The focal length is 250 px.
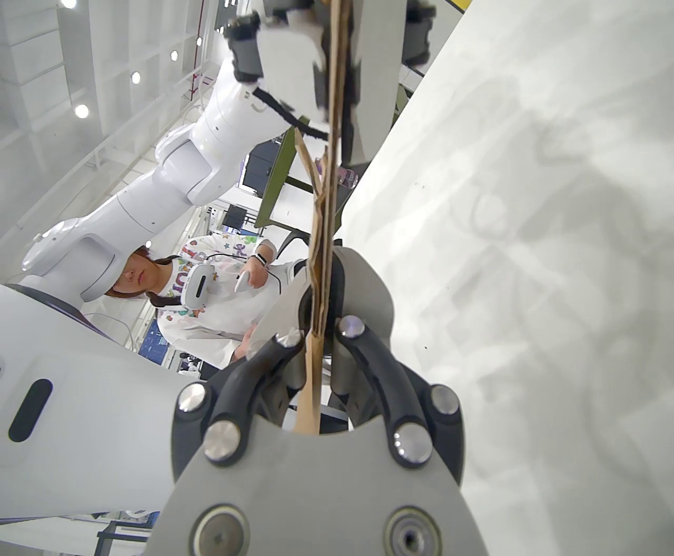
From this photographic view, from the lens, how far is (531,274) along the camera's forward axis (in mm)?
185

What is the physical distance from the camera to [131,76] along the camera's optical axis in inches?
166.83

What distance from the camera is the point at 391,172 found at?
0.44 metres

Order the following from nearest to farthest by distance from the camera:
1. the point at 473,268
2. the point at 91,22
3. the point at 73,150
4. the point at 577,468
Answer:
the point at 577,468 → the point at 473,268 → the point at 91,22 → the point at 73,150

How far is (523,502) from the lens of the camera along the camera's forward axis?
14.6 centimetres

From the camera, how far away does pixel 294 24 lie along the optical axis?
0.08 m

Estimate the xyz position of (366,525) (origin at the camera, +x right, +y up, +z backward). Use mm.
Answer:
(7, -51, -45)

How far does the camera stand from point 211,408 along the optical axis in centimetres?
6.7

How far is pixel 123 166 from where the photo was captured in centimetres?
465.6

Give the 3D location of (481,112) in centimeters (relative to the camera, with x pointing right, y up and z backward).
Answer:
(17.2, 17.1, -27.2)

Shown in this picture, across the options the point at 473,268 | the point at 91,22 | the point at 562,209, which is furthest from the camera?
the point at 91,22

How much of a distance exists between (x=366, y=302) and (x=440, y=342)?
19.6 cm

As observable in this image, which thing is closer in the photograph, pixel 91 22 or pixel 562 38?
pixel 562 38

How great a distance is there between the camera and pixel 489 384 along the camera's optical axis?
194 millimetres

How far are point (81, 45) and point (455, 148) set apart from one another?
577.2 centimetres

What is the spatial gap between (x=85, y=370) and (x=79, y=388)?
0.074 feet

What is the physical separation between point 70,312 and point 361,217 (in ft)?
1.69

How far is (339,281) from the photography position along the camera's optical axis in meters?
0.10

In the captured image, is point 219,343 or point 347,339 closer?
point 347,339

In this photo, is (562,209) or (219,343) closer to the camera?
(562,209)

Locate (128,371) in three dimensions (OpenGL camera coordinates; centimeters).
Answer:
(-29.5, -15.8, -35.4)

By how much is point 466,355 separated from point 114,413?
0.44 metres

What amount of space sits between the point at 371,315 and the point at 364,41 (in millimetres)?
89
